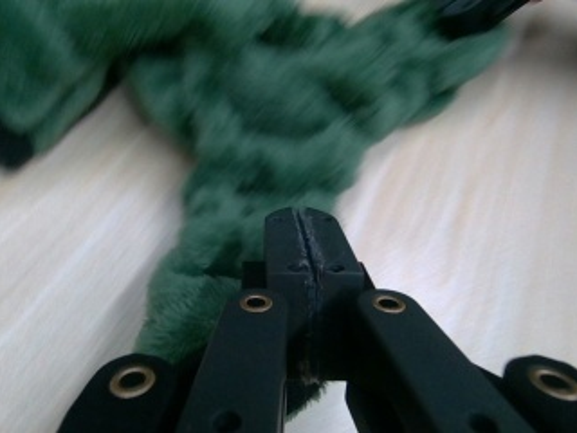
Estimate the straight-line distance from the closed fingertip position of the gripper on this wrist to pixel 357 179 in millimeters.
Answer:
67

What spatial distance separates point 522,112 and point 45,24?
9.16 inches

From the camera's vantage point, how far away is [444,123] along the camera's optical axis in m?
0.204

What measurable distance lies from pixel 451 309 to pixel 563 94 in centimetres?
17.7

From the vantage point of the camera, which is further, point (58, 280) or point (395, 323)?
point (58, 280)

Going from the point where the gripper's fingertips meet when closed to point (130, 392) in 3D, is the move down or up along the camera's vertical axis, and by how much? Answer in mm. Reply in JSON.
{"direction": "down", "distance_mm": 17}

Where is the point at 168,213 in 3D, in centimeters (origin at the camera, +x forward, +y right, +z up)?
(13.8, -4.3, 0.1)

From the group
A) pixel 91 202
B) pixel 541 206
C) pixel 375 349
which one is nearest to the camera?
pixel 375 349

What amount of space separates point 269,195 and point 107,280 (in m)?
0.061

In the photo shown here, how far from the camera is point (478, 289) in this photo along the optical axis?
159mm

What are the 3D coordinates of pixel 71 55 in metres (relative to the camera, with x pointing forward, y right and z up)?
(0.127, -0.073, 0.055)

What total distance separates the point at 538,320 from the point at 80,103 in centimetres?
19.7

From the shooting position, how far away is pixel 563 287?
0.561ft

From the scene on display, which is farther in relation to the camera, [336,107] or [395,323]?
[336,107]

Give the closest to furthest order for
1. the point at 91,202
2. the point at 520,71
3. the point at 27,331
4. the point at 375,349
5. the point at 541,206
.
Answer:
the point at 375,349, the point at 27,331, the point at 91,202, the point at 541,206, the point at 520,71

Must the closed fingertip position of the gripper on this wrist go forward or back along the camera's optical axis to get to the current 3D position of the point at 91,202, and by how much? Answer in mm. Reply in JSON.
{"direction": "forward", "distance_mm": 20}

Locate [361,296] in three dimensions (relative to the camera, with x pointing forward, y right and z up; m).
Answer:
(0.076, 0.014, -0.015)

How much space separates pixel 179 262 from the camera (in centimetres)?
10.7

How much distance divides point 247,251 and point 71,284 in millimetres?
57

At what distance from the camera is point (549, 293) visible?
16.7cm

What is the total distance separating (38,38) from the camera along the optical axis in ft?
0.389

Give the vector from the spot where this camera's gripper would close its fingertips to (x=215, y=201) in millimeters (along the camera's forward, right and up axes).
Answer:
(16, -27, 13)

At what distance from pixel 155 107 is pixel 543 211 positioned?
0.591ft

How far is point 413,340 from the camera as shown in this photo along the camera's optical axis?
63 millimetres

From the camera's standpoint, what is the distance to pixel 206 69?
0.151m

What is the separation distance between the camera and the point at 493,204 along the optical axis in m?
0.184

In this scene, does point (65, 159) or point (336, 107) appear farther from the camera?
point (336, 107)
